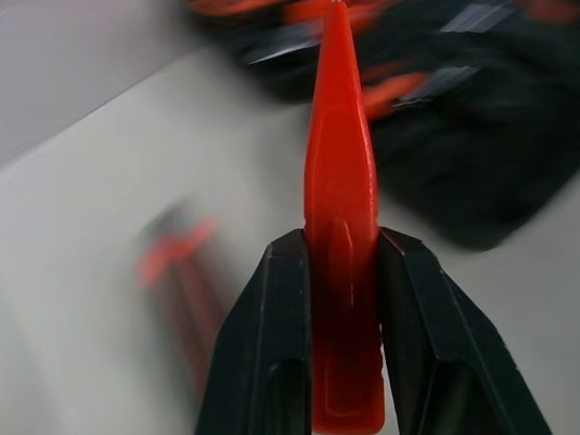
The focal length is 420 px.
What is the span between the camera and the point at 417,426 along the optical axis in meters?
0.063

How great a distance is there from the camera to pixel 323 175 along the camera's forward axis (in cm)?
9.0

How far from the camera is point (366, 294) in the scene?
8.4 cm

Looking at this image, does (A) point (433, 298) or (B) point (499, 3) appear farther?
(B) point (499, 3)

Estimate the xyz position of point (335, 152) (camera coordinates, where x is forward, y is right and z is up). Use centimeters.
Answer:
(9.2, 1.0, 1.5)

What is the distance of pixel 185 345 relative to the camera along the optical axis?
169 millimetres

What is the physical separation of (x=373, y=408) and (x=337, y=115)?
0.216ft

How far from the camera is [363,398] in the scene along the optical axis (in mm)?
86

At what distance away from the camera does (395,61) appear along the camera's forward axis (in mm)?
244

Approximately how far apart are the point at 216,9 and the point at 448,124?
159 mm

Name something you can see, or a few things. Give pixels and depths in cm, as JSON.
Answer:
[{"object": "slim orange screwdriver", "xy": [340, 232], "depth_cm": 8.6}]

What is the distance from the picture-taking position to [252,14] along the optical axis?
0.258m

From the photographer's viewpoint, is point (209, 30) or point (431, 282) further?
point (209, 30)

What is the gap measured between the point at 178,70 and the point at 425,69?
15.1 centimetres

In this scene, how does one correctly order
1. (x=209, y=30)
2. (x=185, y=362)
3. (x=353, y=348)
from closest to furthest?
(x=353, y=348)
(x=185, y=362)
(x=209, y=30)

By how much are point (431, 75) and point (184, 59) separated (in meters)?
0.155

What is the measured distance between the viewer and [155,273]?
0.619 ft

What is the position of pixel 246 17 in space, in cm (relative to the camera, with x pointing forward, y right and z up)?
(25.6, -2.7, 12.5)
